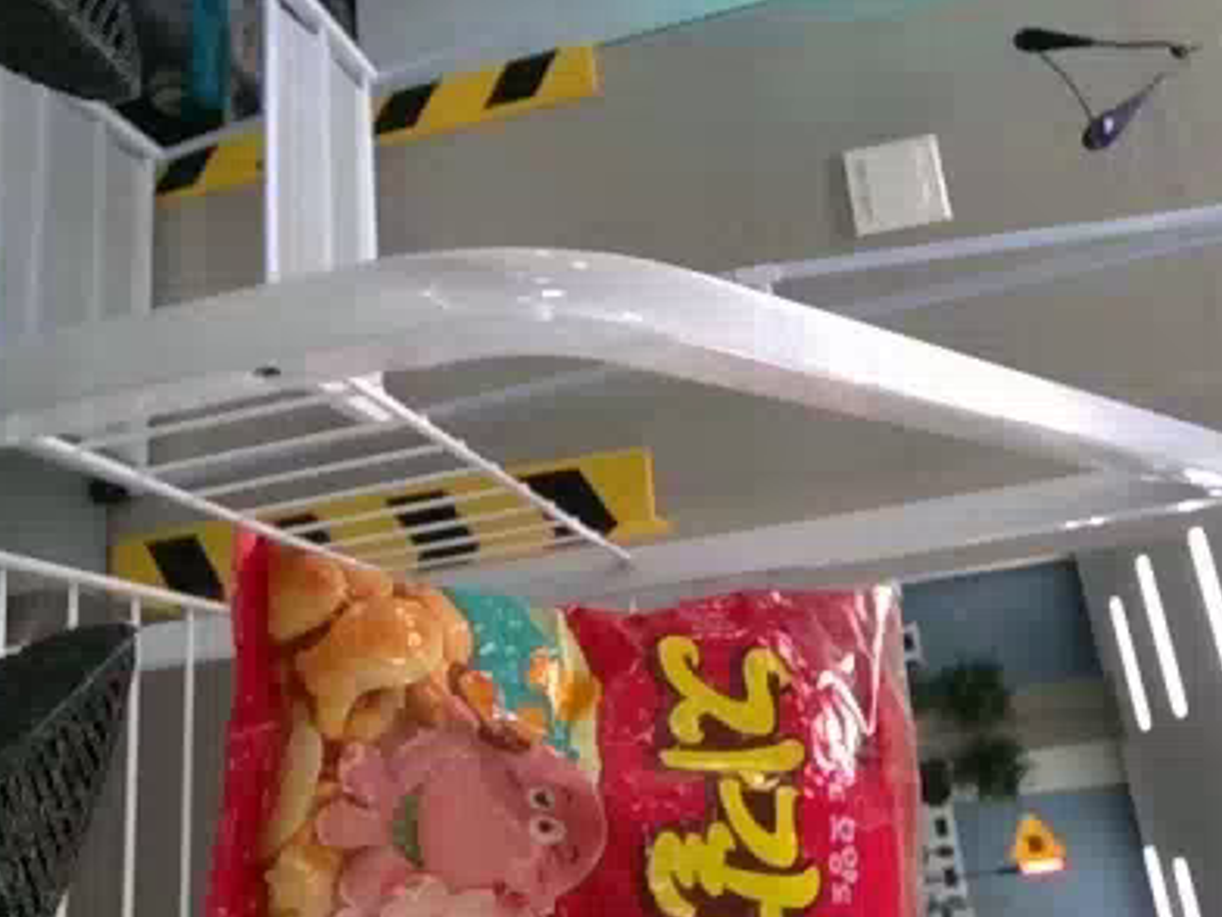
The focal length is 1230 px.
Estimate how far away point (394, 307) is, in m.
0.207
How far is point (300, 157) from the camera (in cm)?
152.7
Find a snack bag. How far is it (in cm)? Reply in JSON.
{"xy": [547, 856], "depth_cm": 33.8}
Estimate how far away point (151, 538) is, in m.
1.721
